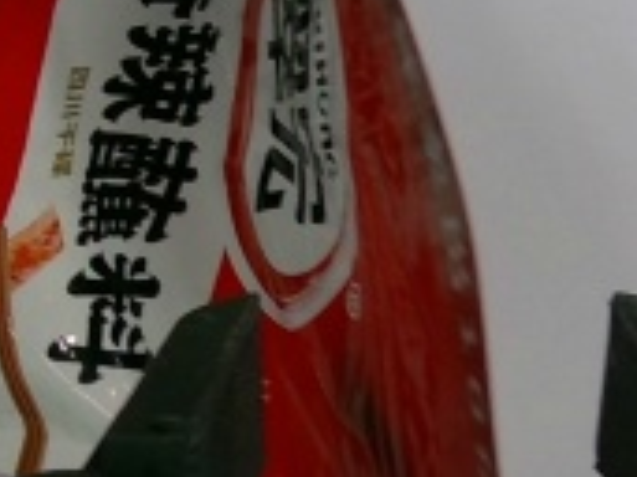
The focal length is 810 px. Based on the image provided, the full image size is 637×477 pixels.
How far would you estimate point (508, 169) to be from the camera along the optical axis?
0.898ft

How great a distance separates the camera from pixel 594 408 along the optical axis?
23.5 centimetres

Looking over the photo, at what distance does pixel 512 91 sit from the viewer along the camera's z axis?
291 millimetres

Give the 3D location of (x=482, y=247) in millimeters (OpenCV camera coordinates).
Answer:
(53, 3, 258)

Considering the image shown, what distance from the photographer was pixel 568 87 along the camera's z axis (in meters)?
0.294

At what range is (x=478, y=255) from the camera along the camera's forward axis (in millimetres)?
257

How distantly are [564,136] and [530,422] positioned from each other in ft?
0.350

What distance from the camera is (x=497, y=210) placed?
0.266 m

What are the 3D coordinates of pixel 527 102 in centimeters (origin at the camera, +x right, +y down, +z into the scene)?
(7.5, -4.8, 28.9)

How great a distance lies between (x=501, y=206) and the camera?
26.7 centimetres

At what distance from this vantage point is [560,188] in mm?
273

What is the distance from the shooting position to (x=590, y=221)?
267mm

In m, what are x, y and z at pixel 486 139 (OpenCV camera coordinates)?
(0.058, -0.034, 0.279)
